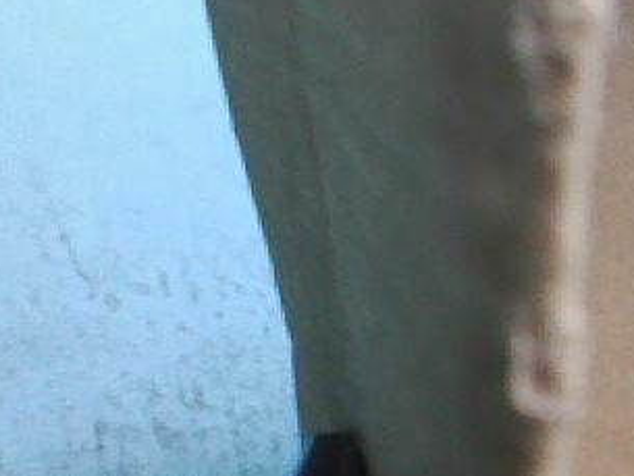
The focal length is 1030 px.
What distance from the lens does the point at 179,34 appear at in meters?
0.427

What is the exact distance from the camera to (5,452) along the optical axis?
1.080 ft

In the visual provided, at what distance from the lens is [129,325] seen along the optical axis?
1.184ft

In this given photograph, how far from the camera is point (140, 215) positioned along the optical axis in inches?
15.14

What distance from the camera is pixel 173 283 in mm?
374

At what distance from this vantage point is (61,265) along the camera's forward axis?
1.198 ft

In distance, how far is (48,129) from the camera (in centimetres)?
39.3

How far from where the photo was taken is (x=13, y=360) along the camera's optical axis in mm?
344

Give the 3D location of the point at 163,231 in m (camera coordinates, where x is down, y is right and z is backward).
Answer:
(-0.002, -0.056, -0.383)

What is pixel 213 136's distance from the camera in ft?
1.339
